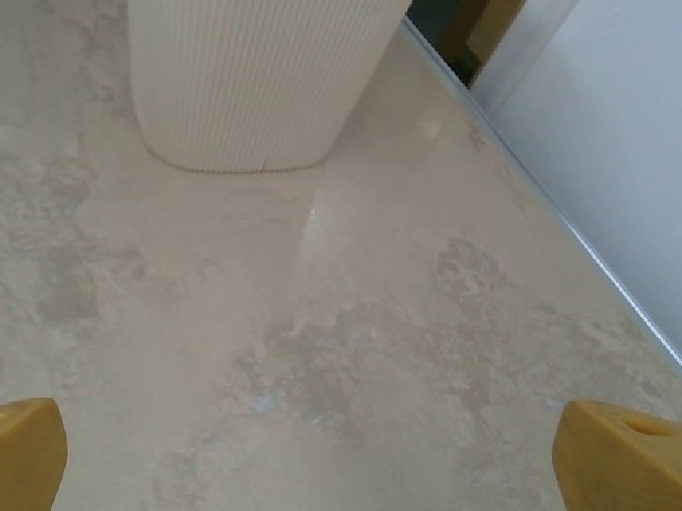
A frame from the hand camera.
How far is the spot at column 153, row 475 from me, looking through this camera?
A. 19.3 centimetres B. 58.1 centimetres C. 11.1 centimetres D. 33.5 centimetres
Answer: D
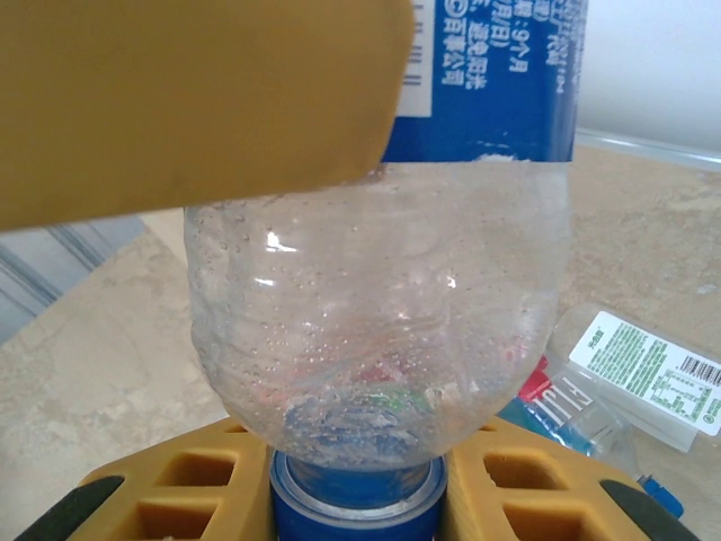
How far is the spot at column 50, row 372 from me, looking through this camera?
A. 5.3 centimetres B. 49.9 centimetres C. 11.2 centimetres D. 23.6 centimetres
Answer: B
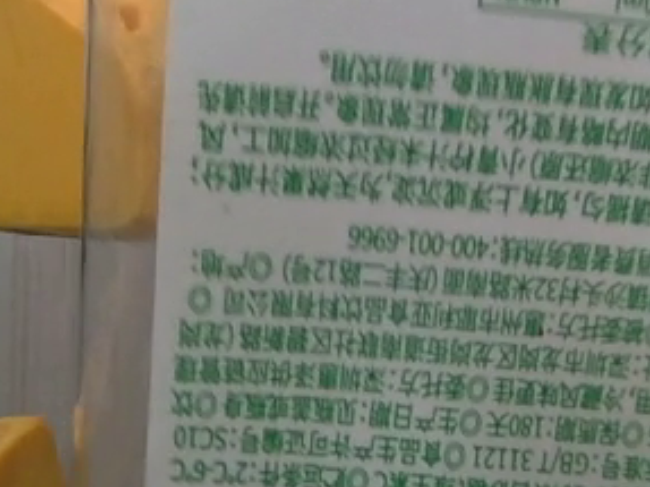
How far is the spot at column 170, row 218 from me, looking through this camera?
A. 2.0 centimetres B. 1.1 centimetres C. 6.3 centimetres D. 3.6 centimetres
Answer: C
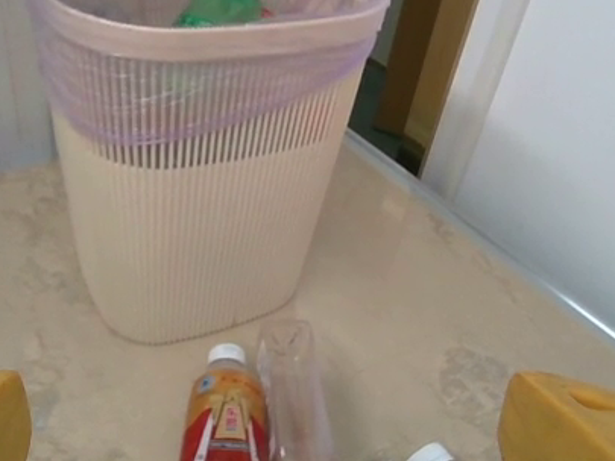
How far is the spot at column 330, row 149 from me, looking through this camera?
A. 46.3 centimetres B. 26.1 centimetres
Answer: A
